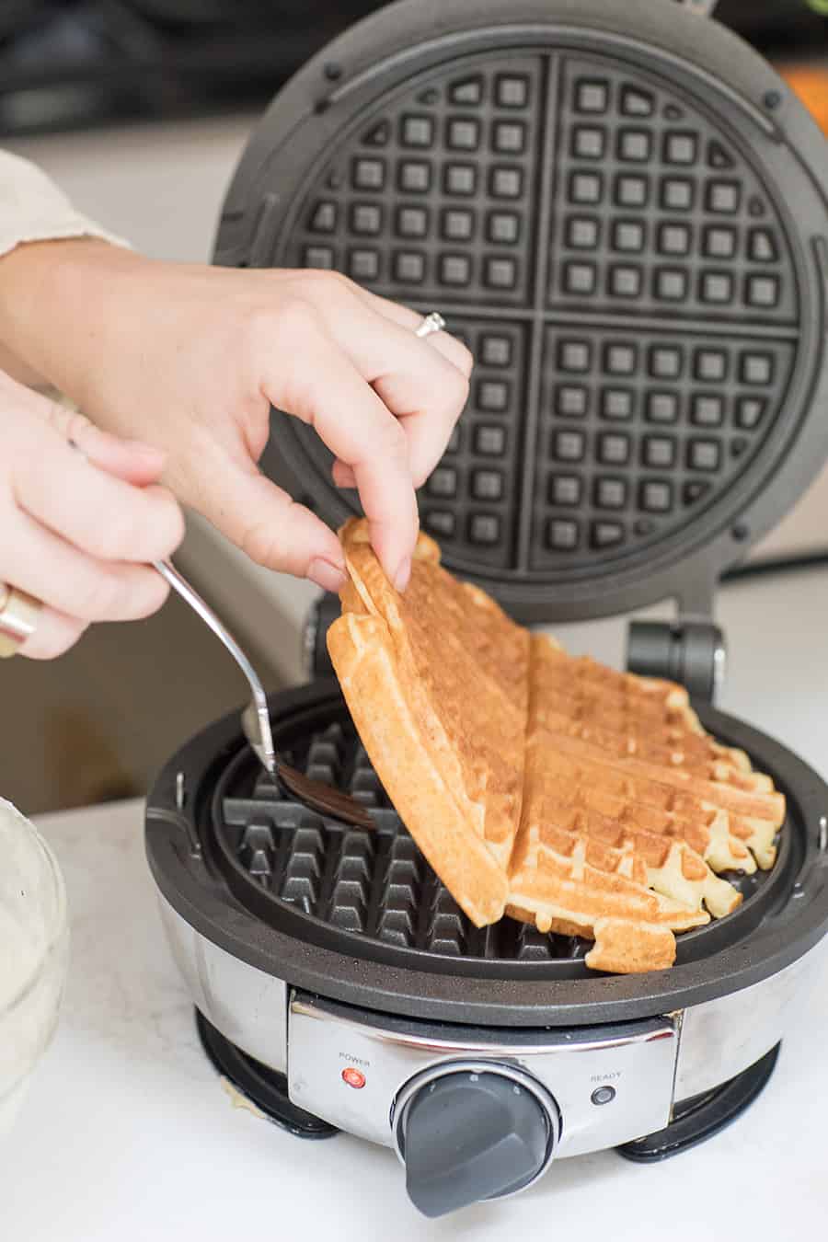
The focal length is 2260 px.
Operator: Between the golden brown waffle at (544, 766) and the black rubber foot at (704, 1114), what's the distance?
Robot: It comes to 12.0 centimeters.
Operator: How far does the camera sit from the golden brown waffle at (544, 766)?
Robot: About 73.1 centimeters.
